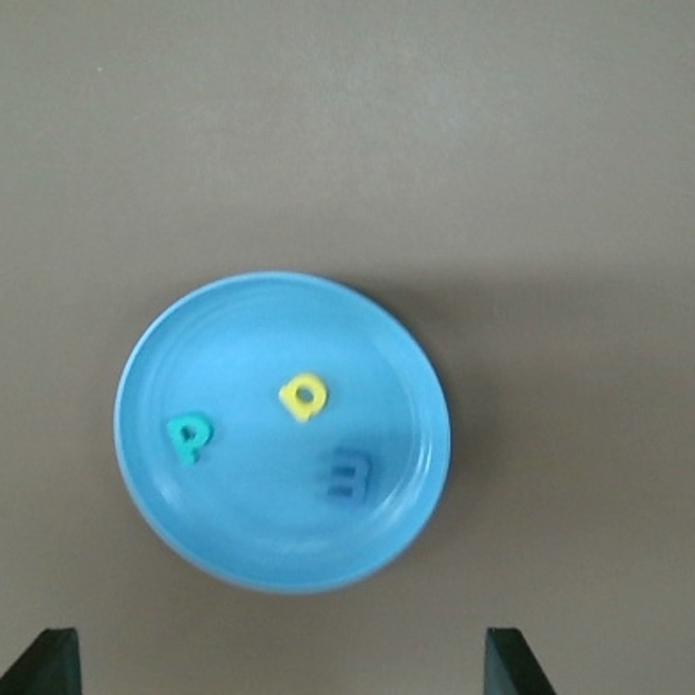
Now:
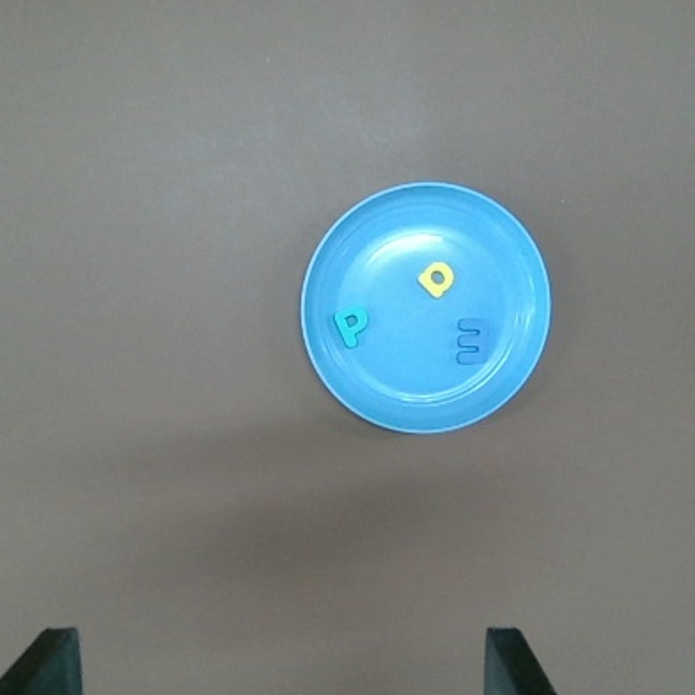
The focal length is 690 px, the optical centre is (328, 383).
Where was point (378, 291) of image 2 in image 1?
[227, 399]
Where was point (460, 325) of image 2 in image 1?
[332, 457]
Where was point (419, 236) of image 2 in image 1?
[285, 335]
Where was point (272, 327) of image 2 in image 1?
[92, 425]
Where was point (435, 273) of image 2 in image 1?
[301, 389]
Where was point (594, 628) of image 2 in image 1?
out of view
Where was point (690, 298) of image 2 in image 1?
[657, 459]
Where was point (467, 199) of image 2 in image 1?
[347, 300]
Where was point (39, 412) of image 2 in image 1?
out of view
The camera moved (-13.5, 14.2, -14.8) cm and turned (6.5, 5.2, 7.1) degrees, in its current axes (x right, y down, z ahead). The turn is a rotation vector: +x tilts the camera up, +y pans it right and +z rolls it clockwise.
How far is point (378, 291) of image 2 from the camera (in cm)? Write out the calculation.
Same point in image 1: (227, 399)
Lens distortion: small
Without the rotation = (227, 399) rotated by (-6.5, -5.2, -7.1) degrees = (168, 495)
Shift in x = 168 - 378 = -210 px
Pixels from centre = 168 - 328 = -160 px
Depth = (focal length * move right - pixels from centre * move ahead) / shift = (690 * (-13.5) - (-160) * (-14.8)) / (-210) = (-9315 - 2368) / (-210) = -11683 / (-210) = 55.6 cm
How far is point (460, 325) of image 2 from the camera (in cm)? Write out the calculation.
Same point in image 1: (332, 457)
Lens distortion: small
Without the rotation = (332, 457) rotated by (-6.5, -5.2, -7.1) degrees = (283, 541)
Shift in y = 541 - 325 = 216 px
Pixels from centre = 541 - 383 = 158 px
Depth = (focal length * move down - pixels from centre * move ahead) / shift = (690 * 14.2 - 158 * (-14.8)) / 216 = (9798 - (-2338.4)) / 216 = 12136.4 / 216 = 56.2 cm
